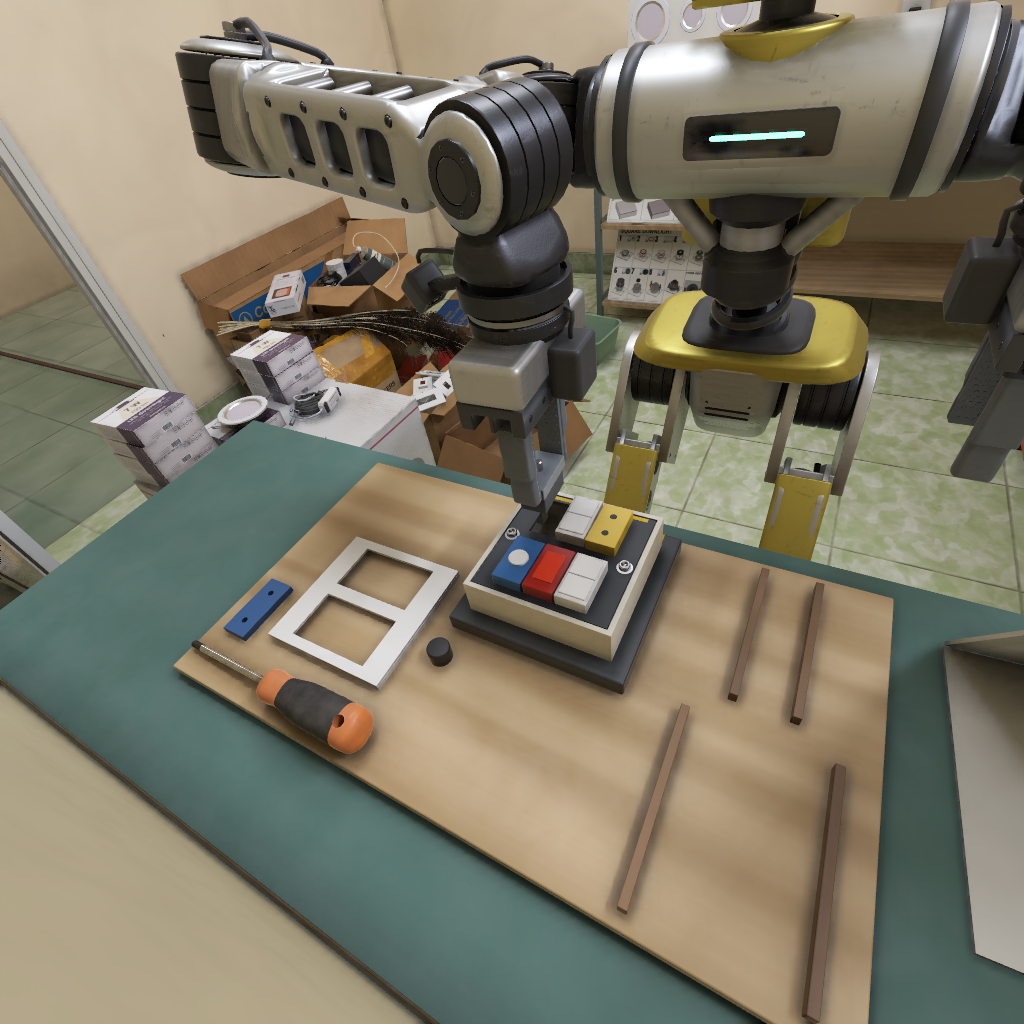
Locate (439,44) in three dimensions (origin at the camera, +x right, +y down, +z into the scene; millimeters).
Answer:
(-352, -2268, 2596)

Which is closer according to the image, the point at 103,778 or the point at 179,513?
the point at 103,778

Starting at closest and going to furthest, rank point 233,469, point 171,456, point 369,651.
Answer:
point 369,651 < point 233,469 < point 171,456

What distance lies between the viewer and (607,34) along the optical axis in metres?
2.270

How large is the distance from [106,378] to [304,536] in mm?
3100

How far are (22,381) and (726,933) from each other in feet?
13.353

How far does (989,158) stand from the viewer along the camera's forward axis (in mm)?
406

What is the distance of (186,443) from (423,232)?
2.593 meters

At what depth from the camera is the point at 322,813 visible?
370mm

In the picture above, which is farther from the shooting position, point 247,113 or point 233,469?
point 233,469

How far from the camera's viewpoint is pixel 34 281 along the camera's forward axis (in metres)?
3.984

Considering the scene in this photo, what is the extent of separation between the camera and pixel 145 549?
59.5cm

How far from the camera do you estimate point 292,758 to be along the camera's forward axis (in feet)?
1.315

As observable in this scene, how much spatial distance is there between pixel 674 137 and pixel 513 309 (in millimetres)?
314

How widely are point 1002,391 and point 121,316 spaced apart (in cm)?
243.9

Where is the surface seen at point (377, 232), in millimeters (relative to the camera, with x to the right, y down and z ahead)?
(-591, -1228, 2351)

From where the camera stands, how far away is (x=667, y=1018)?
0.275 metres

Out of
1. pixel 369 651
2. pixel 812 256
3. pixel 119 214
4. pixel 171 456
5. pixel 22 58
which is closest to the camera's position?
pixel 369 651

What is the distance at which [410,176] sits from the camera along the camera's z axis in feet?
0.940

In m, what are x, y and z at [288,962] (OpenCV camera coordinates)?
(-0.089, 0.180, 0.214)

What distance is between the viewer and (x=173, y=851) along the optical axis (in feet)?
0.907

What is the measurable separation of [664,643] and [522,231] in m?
0.303

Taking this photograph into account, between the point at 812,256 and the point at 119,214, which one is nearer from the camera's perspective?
the point at 119,214
